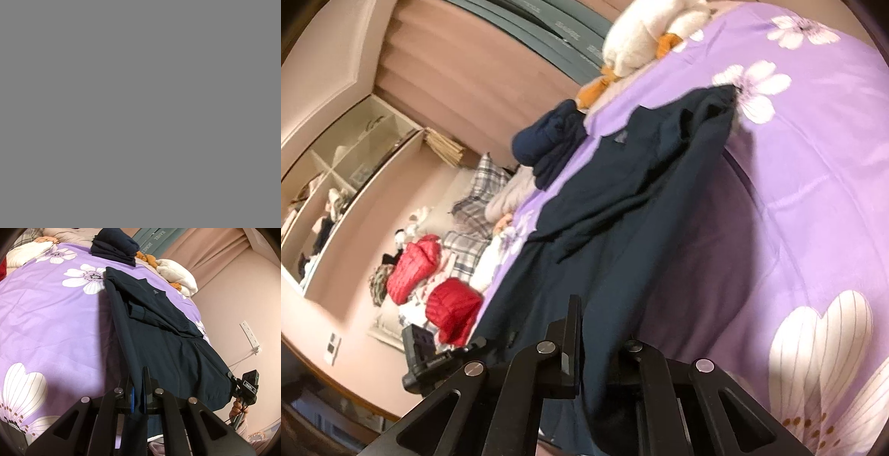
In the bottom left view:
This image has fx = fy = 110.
Distance between pixel (166, 256) and pixel (185, 373) please
A. 68.6 cm
B. 147.9 cm
B
Camera distance of the purple bed @ (53, 319)?
A. 16.2 cm
B. 7.6 cm
A
Is pixel (84, 263) more in the foreground than pixel (163, 401)?
A. No
B. Yes
A
What is the depth value of pixel (185, 373)?
A. 52.2 cm
B. 30.6 cm
B
How far from the camera would you say pixel (166, 256) is?
A. 189.7 cm
B. 106.8 cm
B
Is pixel (222, 320) or pixel (101, 395) the nearer one?
A. pixel (101, 395)
B. pixel (222, 320)
A
Estimate how far from the lens pixel (56, 347) is.
A. 7.1 cm
B. 14.6 cm
B
